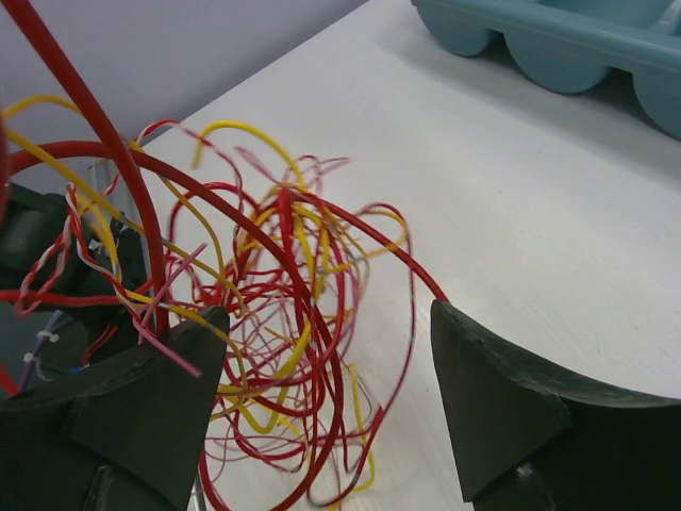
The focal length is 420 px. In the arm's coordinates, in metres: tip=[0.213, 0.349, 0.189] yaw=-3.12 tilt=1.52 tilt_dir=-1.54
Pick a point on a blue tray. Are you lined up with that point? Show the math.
Blue tray: at (566, 43)
Going straight down, the gripper lands at: (419, 431)
Offset right in the image ≈ 0.157 m
Offset up in the image ≈ 0.239 m
Image right, in the arm's axes = (cos(yaw), sin(yaw)) = (cos(-3.12), sin(-3.12)) = (-1.000, -0.022)
Image up, in the arm's axes = (-sin(yaw), cos(yaw)) = (0.022, -1.000)
Move = offset right · image right + offset up · image up = 0.157 · (-1.000, -0.022) + 0.239 · (0.022, -1.000) = (-0.152, -0.242) m
New position = tip + move = (0.213, 0.349) + (-0.152, -0.242) = (0.061, 0.107) m
Distance to move = √((-0.152)² + (-0.242)²) = 0.286 m
Lined up (within 0.02 m)? 0.286 ≥ 0.02, so no
